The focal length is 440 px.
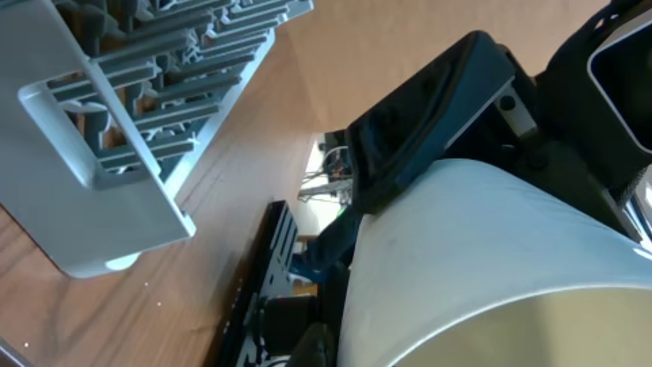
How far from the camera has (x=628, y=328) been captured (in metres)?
0.092

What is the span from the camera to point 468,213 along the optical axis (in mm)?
87

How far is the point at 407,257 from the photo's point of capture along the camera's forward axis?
0.270 feet

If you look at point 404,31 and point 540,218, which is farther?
point 404,31

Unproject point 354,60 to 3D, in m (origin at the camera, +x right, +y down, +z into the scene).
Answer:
(0.058, -0.252, 0.902)

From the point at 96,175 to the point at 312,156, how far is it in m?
0.652

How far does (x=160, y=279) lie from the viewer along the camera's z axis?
380mm

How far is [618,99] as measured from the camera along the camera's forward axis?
6.02 inches

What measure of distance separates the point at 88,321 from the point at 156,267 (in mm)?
82

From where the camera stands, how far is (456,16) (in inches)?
32.50

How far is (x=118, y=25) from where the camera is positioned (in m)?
0.369

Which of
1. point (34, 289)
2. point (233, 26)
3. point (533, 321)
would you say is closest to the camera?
point (533, 321)

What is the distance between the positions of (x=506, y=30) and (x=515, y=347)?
844 mm

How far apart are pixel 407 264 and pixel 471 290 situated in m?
0.018

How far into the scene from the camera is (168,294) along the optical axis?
386 millimetres

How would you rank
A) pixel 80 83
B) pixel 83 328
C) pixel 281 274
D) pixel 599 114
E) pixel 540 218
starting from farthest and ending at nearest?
pixel 281 274 → pixel 83 328 → pixel 80 83 → pixel 599 114 → pixel 540 218

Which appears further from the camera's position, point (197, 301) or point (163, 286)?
point (197, 301)

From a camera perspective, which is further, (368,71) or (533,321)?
(368,71)

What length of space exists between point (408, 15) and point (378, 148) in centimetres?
77.1

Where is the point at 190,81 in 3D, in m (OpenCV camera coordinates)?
(-0.127, -0.095, 0.415)

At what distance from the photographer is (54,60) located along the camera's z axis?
203mm

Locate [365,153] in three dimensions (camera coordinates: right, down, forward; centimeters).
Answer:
(1.3, -1.0, 14.5)

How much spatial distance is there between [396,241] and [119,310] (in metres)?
0.301
